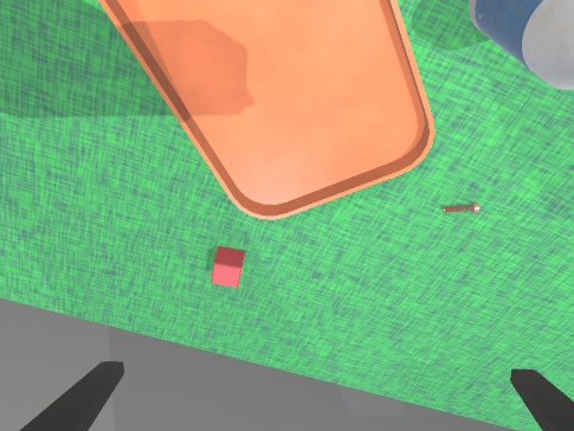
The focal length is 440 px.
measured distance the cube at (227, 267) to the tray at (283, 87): 18.1 cm.
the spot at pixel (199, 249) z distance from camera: 45.6 cm.
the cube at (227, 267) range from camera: 43.2 cm.
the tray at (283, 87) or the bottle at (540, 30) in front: The bottle.
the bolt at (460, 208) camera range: 40.8 cm.
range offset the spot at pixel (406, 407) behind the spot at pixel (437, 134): 39.4 cm.
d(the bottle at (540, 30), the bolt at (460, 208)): 21.2 cm.
